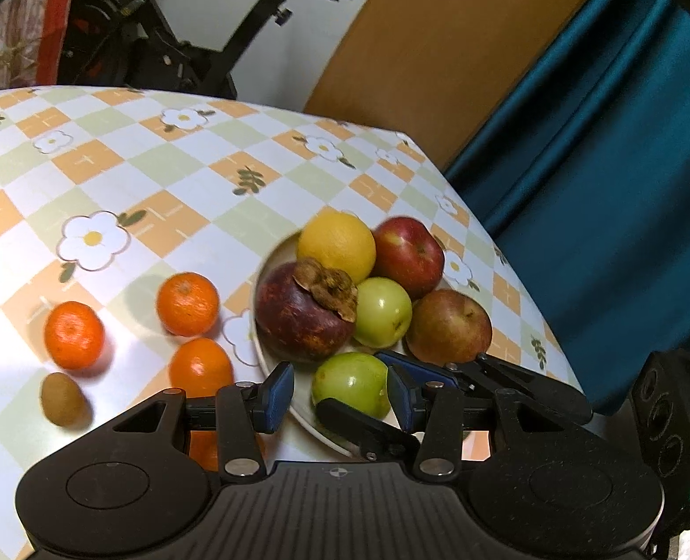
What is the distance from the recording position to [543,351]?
36.6cm

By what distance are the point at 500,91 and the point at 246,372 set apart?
0.62 m

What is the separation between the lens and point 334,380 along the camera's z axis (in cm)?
15.7

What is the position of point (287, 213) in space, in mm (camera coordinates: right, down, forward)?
(-50, -58, 286)

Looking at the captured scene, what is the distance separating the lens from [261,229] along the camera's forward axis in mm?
259

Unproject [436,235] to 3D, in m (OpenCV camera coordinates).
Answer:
(0.112, -0.055, 0.393)

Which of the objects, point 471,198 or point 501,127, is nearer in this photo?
point 501,127

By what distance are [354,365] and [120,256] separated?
0.17 metres

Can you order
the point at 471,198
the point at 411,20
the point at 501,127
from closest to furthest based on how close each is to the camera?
the point at 411,20, the point at 501,127, the point at 471,198

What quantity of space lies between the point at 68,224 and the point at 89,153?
0.297 feet

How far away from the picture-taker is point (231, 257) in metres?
0.23

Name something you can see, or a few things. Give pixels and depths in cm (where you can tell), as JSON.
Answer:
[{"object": "green apple", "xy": [351, 384], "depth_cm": 15.4}, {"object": "dark purple fruit", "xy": [302, 321], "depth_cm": 16.3}, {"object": "yellow citrus", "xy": [336, 244], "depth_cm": 21.0}, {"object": "cream plate", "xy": [268, 266]}, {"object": "kiwi", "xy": [62, 399]}, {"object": "blue curtain", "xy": [588, 192], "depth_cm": 38.5}]

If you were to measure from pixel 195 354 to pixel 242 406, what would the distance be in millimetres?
71

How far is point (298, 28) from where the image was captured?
0.87 meters

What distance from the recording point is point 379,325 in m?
0.20

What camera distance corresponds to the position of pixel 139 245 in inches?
7.62

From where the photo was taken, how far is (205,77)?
77.4 centimetres

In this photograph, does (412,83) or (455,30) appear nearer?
(455,30)
